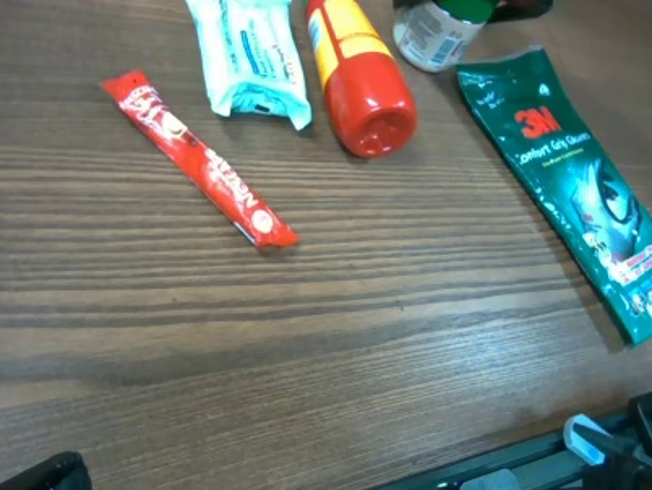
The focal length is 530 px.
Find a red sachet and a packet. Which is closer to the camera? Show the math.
Red sachet: pixel (206, 169), depth ≈ 33.0 cm
Packet: pixel (631, 265), depth ≈ 45.6 cm
Depths: 33.0 < 45.6
Answer: red sachet
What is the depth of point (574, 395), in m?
0.396
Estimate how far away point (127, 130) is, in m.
0.335
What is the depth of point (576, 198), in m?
0.461
